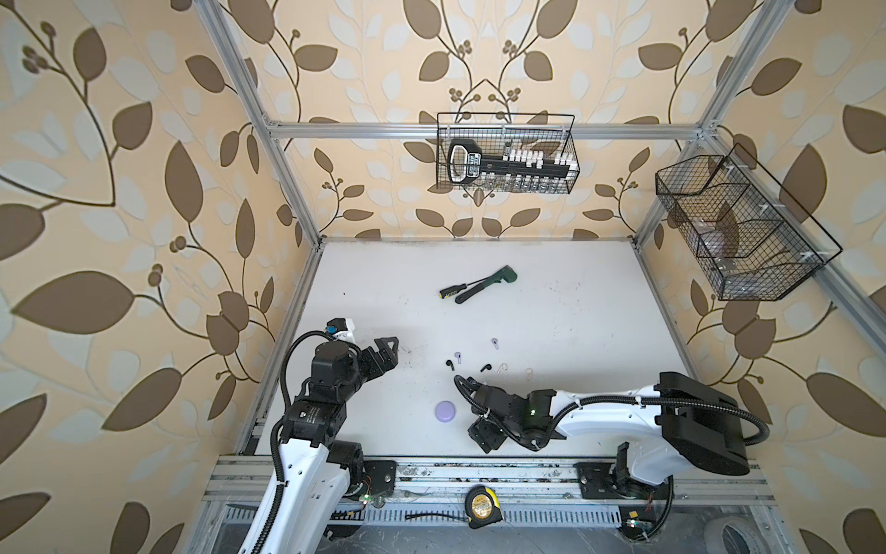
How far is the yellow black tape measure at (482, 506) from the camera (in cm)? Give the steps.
Physical size ~ 7.4 cm
Opposite edges: (465, 510), (500, 501)
Size in pixels = sqrt((500 - 465)**2 + (510 - 501)**2) = 36 px
Focal length ~ 340 px
Distance from the camera = focal length * physical size / size in pixels = 340 * 7.4 / 36 = 69.9 cm
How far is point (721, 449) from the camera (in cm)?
42.1
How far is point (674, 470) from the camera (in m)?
0.542
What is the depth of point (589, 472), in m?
0.759
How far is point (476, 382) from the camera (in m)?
0.742
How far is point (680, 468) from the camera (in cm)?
52.9
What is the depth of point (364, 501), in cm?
71.5
